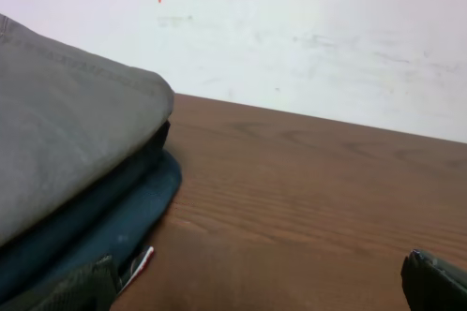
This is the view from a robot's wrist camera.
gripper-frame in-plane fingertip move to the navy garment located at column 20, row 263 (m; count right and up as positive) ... -0.13, -0.05
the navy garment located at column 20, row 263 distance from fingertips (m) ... 0.15
